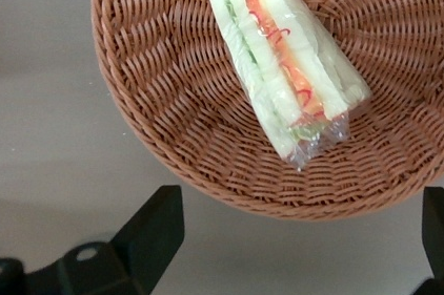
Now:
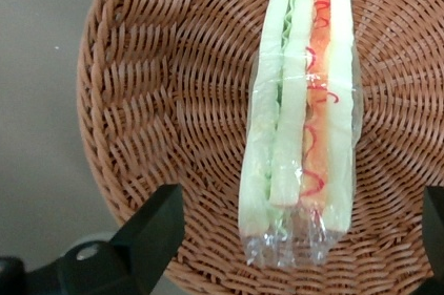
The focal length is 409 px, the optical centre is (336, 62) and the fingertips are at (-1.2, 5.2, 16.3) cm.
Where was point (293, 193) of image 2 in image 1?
[294, 112]
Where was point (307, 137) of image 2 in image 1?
[285, 70]
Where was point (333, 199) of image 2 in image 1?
[323, 96]
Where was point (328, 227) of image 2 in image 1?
[333, 116]
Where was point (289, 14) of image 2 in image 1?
out of view
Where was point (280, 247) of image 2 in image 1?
[313, 149]
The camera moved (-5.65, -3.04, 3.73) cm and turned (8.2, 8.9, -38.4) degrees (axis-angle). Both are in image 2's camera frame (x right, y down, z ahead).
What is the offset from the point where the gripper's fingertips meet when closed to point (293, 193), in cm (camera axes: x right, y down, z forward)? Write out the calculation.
Same point in image 1: (294, 112)
Lens distortion: small
Without the rotation = (294, 112) rotated by (-8.2, -8.9, 38.4) degrees = (188, 110)
Parallax in x = 188 − 293 = -105 px
Pixels from centre = 188 − 336 = -148 px
Depth = (focal length × move right − pixels from centre × move ahead) / parallax = (409 × (-5.65) − (-148) × 3.73) / (-105) = (-2310.85 − (-552.04)) / (-105) = -1758.81 / (-105) = 16.8 cm
Right of the camera = (x − centre x) × depth / focal length = (293 − 336) × 16.8 / 409 = -1.8 cm
Down from the camera = (y − centre y) × depth / focal length = (193 − 62) × 16.8 / 409 = 5.4 cm
Offset = (right, down, depth) − fingertips = (-1.8, 5.4, 16.8) − (-1.2, 5.2, 16.3) = (-0.6, 0.2, 0.5) cm
Between the fingers? yes
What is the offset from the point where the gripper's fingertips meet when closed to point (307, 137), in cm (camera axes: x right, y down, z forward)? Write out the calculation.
Same point in image 1: (285, 70)
Lens distortion: small
Without the rotation = (285, 70) rotated by (-8.2, -8.9, 38.4) degrees = (210, 70)
Parallax in x = 210 − 307 = -97 px
Pixels from centre = 210 − 336 = -126 px
Depth = (focal length × move right − pixels from centre × move ahead) / parallax = (409 × (-5.65) − (-126) × 3.73) / (-97) = (-2310.85 − (-469.98)) / (-97) = -1840.87 / (-97) = 19.0 cm
Right of the camera = (x − centre x) × depth / focal length = (307 − 336) × 19.0 / 409 = -1.3 cm
Down from the camera = (y − centre y) × depth / focal length = (137 − 62) × 19.0 / 409 = 3.5 cm
Offset = (right, down, depth) − fingertips = (-1.3, 3.5, 19.0) − (-1.2, 5.2, 16.3) = (-0.1, -1.7, 2.7) cm
Between the fingers? no
